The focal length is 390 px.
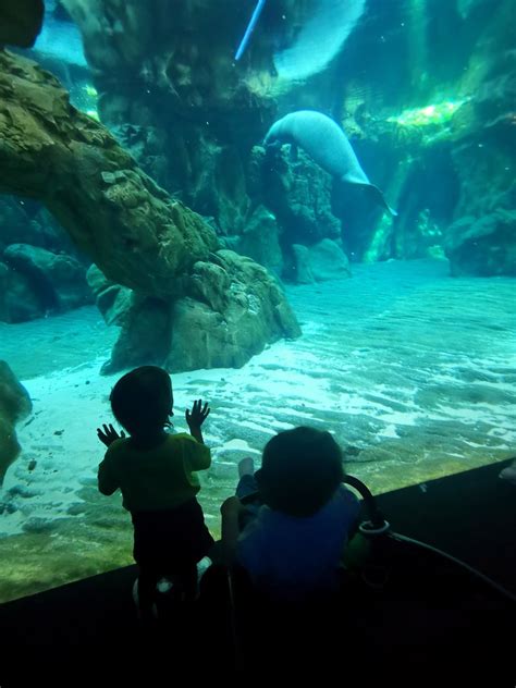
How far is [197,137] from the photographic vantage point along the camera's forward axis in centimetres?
1159

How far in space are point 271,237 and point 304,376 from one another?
961 centimetres

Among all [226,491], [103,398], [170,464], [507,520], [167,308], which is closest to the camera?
[170,464]

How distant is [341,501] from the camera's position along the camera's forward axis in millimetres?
1434

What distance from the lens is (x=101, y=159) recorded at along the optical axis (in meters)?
5.14

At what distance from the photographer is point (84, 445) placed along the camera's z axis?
4.23 meters

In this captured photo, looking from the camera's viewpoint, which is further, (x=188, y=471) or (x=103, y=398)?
(x=103, y=398)

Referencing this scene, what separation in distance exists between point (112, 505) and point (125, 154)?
4877 mm

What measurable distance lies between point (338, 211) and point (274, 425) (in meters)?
18.0

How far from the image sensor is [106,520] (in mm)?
2869

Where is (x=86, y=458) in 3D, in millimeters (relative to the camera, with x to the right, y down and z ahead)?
(-1758, 1177, 3967)

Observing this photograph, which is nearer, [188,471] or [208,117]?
[188,471]

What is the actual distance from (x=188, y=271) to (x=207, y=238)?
3.74 feet

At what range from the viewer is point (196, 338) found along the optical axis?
6.55 meters

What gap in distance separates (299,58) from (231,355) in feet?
55.1

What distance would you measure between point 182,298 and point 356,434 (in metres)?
4.00

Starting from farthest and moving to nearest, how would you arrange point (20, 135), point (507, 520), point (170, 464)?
1. point (20, 135)
2. point (507, 520)
3. point (170, 464)

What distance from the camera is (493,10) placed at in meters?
16.1

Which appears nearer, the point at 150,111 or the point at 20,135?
the point at 20,135

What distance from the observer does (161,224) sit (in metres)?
6.03

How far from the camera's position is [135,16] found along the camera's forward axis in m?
8.60

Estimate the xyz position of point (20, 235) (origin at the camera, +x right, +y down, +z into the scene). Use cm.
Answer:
(-819, -373, 1333)

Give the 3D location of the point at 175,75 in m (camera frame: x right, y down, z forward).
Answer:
(-2.05, -6.70, 9.66)
